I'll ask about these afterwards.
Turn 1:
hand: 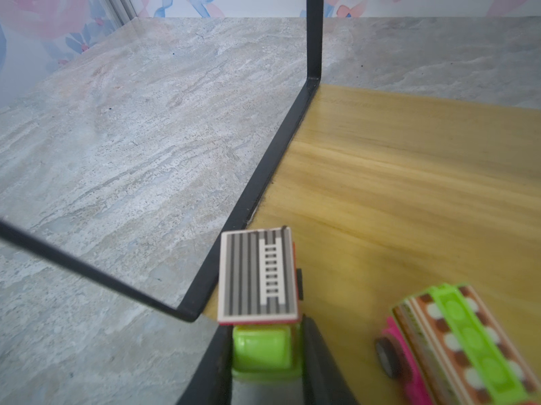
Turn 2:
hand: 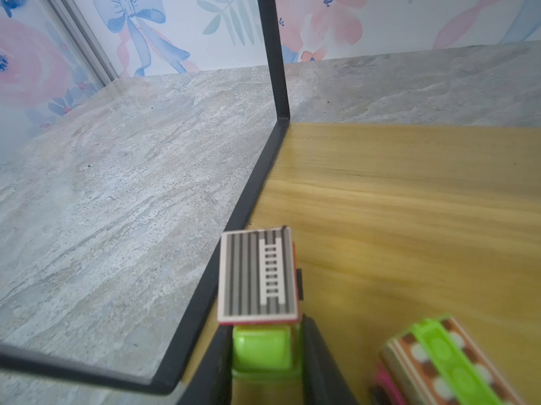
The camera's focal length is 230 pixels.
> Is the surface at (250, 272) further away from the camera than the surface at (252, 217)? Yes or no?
No
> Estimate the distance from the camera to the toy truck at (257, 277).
About 77 mm
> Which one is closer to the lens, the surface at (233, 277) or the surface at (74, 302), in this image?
The surface at (233, 277)
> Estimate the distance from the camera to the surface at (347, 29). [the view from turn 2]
About 320 mm
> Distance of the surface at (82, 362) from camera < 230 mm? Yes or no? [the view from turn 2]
Yes
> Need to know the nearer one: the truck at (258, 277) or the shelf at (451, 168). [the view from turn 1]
The truck
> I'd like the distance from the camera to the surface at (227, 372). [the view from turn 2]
About 69 mm
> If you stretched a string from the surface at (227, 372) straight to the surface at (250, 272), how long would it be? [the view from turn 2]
About 28 mm
